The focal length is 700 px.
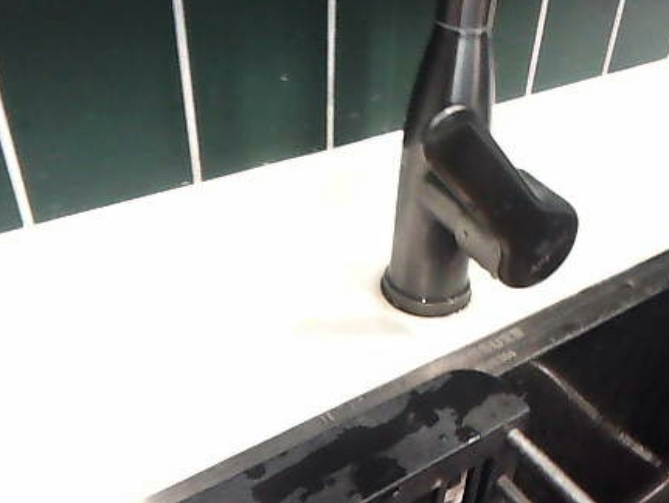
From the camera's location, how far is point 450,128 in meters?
0.23

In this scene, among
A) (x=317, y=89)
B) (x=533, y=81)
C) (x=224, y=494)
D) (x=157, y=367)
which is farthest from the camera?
(x=533, y=81)

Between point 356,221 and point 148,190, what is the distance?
4.72 inches

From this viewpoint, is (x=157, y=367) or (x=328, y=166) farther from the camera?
(x=328, y=166)

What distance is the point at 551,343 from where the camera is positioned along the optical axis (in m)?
0.34

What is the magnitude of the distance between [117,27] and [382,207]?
0.18 m

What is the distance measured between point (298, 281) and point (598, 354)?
16.4 centimetres

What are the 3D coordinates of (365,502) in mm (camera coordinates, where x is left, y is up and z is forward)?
(-12, -93, 261)

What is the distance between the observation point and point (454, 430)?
0.944 feet

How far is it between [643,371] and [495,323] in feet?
0.40

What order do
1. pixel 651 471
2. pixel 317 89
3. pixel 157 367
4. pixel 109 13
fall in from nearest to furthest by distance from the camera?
pixel 109 13 < pixel 157 367 < pixel 317 89 < pixel 651 471

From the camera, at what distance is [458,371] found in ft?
1.04

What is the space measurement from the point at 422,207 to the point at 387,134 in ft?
0.32

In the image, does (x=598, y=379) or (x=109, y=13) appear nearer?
(x=109, y=13)

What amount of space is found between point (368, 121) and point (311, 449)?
0.638 ft

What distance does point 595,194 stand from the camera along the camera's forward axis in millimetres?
470

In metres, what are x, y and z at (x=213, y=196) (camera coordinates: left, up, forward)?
(0.059, 0.027, 0.352)

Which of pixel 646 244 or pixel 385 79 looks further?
pixel 646 244

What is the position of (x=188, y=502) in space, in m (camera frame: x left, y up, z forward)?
(0.052, -0.091, 0.259)

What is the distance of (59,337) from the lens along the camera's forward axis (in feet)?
1.10

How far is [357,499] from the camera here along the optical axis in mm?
261

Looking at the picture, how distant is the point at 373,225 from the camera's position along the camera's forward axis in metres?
0.42

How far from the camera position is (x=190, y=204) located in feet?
1.14
